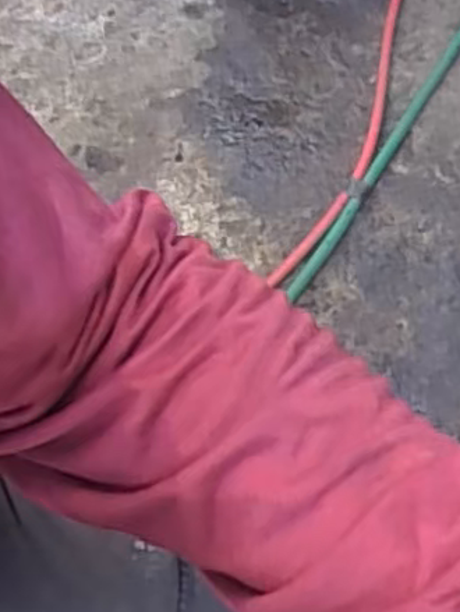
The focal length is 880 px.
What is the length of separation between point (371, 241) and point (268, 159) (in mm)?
161

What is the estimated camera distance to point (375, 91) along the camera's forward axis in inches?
41.32

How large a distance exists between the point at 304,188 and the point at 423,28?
0.945ft

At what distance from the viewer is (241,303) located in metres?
0.339

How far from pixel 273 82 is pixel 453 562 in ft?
2.890

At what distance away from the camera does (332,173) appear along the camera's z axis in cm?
101.3

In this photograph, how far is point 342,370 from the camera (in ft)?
1.078

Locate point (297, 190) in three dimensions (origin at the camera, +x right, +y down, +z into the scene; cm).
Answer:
(7.9, -13.5, 101.2)

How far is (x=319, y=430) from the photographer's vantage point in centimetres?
30.8

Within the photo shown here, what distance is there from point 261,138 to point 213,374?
75.5cm

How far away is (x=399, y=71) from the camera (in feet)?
3.508

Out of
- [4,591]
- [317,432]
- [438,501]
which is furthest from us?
[4,591]

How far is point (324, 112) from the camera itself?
3.457ft

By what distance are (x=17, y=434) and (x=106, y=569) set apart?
0.193m

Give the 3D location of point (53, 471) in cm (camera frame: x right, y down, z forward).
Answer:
(-7.0, 6.6, 37.1)

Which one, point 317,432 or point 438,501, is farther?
point 317,432

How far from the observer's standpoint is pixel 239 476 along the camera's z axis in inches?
12.36

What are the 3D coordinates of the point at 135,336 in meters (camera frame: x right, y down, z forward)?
(-0.034, 0.011, 0.334)

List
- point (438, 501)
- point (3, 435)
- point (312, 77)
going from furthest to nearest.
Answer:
point (312, 77) → point (3, 435) → point (438, 501)

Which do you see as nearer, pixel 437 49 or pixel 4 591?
pixel 4 591

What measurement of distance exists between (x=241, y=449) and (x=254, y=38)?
34.70 inches

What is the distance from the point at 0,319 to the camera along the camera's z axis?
0.292 meters
